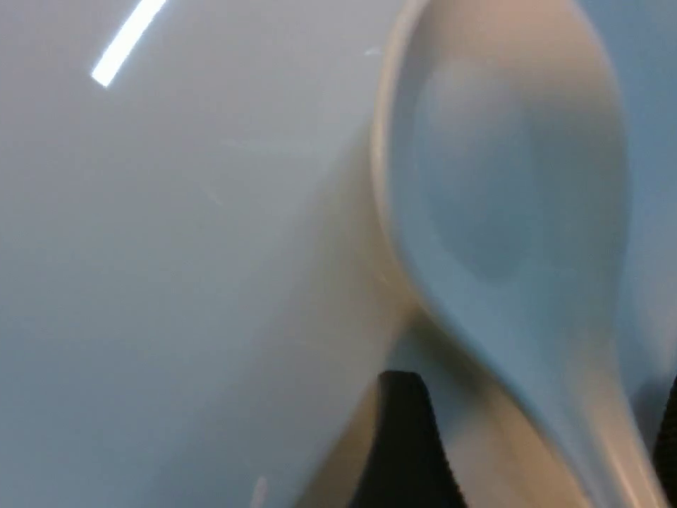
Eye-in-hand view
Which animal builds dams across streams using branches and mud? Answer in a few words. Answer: The beaver
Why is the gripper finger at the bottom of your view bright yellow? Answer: The gripper finger at the bottom is black, not yellow.
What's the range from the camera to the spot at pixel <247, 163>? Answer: About 10.4 centimetres
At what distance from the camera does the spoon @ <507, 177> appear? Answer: About 12.2 centimetres
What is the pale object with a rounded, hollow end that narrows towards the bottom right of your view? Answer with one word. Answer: Spoon
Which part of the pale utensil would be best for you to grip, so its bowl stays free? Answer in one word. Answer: Handle
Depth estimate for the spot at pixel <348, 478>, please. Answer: About 11.4 centimetres
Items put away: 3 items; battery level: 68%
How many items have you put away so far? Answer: 3 items
